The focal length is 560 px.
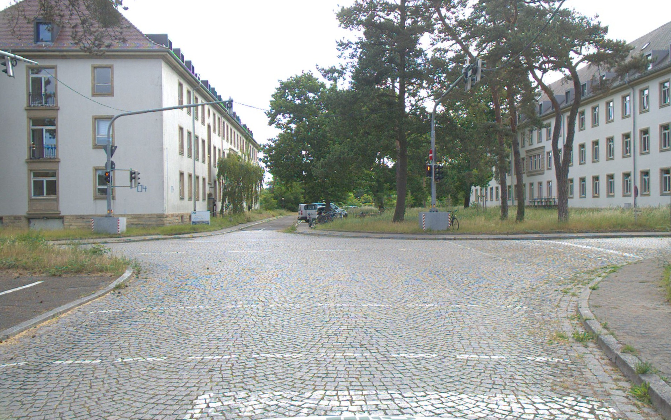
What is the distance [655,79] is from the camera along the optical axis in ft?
159

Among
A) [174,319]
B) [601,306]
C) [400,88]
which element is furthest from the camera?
[400,88]

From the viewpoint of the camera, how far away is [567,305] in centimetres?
900

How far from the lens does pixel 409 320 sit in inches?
300

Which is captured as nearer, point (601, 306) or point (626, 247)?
point (601, 306)

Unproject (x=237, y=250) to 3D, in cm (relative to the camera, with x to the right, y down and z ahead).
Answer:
(-364, 146, 1992)

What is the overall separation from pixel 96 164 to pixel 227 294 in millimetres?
34091

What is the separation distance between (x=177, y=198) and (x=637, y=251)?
3406cm

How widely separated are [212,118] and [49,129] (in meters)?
20.8

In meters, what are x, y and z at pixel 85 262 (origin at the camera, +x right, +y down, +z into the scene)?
(-5.63, 1.17, 12.42)

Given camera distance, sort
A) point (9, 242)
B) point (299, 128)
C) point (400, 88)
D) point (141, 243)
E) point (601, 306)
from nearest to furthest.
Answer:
point (601, 306) < point (9, 242) < point (141, 243) < point (400, 88) < point (299, 128)

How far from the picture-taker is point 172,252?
64.8ft

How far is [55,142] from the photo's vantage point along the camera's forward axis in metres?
44.5

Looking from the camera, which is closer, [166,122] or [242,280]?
[242,280]

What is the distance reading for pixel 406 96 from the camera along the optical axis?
35.7 meters

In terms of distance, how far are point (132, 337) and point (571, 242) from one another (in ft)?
63.1

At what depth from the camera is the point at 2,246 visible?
15.3 meters

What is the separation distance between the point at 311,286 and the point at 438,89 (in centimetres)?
2173

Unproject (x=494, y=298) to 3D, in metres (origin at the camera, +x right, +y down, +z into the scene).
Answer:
(2.57, 1.46, 9.46)

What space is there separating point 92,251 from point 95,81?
96.9ft

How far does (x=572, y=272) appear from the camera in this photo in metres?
13.4

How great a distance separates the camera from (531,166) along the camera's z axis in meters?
76.3

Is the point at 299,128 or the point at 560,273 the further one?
the point at 299,128
